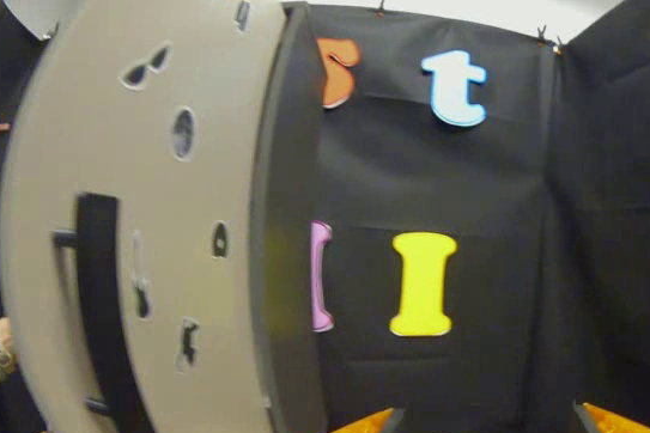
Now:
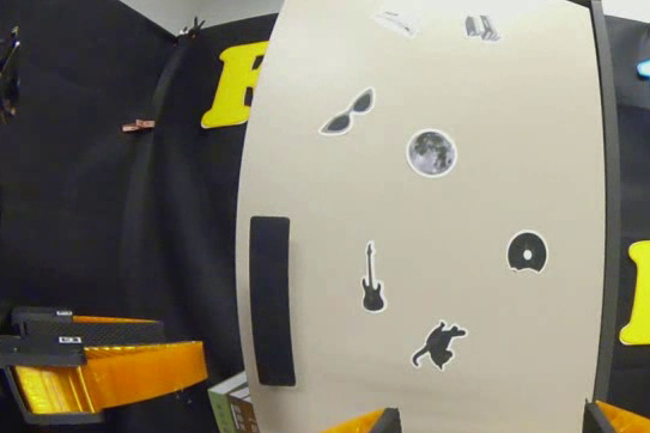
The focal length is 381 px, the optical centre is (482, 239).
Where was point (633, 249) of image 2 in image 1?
[398, 241]
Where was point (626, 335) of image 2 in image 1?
[398, 326]
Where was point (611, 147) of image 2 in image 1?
[263, 146]
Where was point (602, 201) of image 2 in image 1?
[248, 195]
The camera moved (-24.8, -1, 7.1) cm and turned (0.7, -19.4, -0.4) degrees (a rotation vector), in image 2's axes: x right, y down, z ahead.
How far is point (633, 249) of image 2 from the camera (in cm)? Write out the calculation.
Match in image 1: (398, 241)
Lens distortion: too large to triangulate
Estimated depth ≈ 86.0 cm
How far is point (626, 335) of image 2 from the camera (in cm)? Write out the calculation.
Match in image 1: (398, 326)
Lens distortion: too large to triangulate
Estimated depth ≈ 85.9 cm
